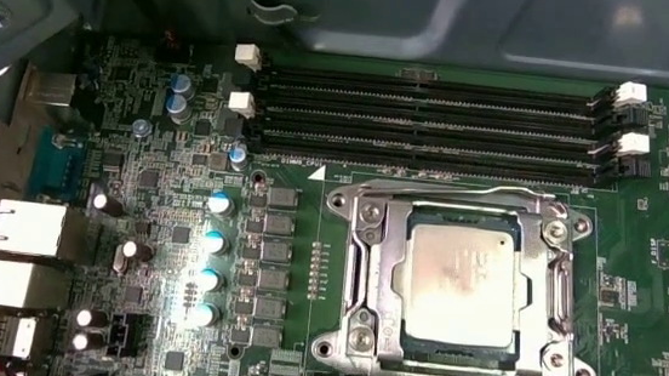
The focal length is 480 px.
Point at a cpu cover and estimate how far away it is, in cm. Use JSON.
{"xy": [369, 262], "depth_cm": 17.6}
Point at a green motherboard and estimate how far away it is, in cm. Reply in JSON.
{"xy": [289, 312], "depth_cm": 17.7}
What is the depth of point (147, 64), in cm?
20.0
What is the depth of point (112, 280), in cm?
18.0
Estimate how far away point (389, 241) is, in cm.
17.6
